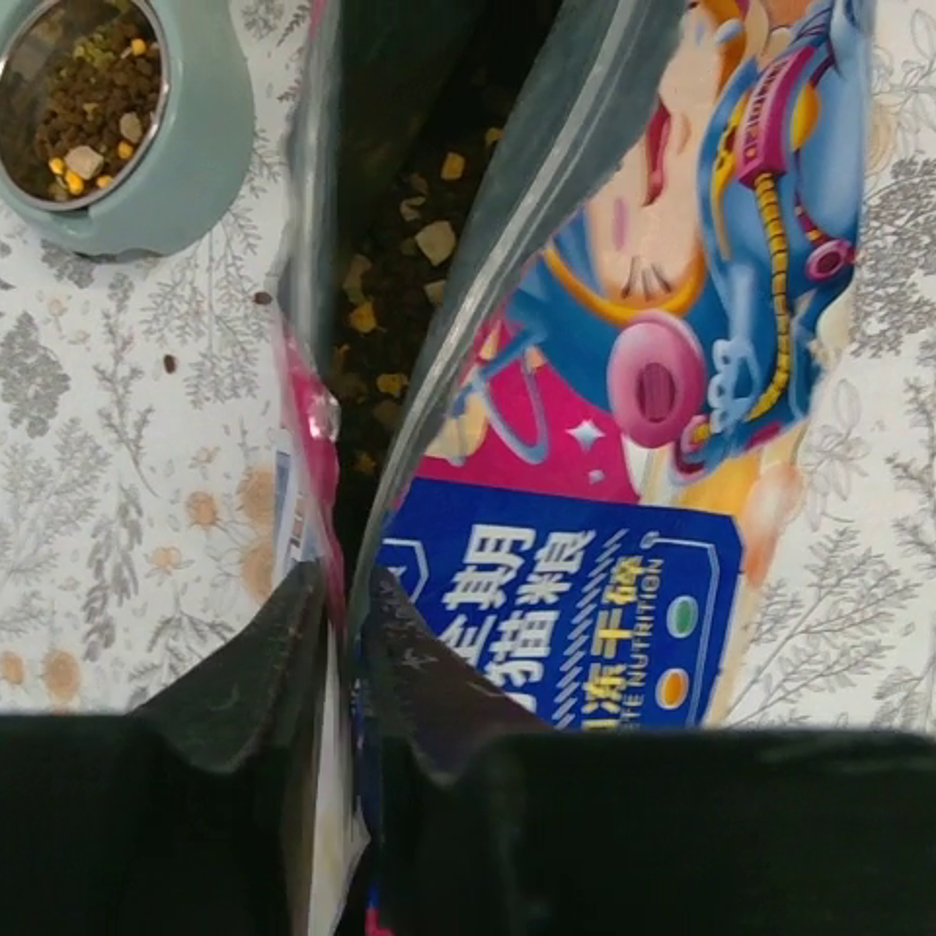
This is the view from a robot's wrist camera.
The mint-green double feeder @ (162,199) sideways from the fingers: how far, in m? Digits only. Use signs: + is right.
-0.096
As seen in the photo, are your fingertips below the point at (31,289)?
yes
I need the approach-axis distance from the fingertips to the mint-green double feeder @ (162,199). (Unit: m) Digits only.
0.304
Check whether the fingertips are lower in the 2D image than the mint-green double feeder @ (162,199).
yes
